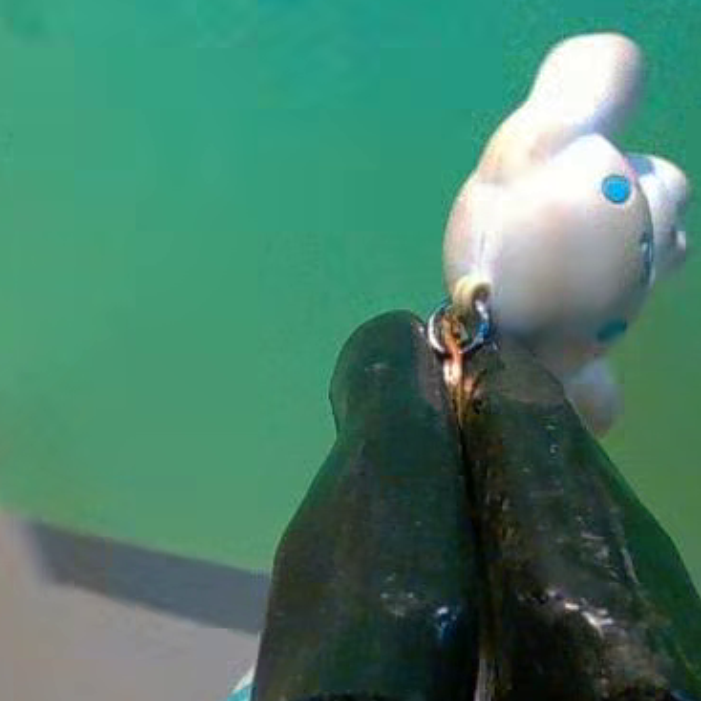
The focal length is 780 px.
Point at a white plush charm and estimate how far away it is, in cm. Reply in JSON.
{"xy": [564, 222], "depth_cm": 9.5}
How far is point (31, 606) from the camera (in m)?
0.425
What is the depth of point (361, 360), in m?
0.085
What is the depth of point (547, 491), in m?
0.063
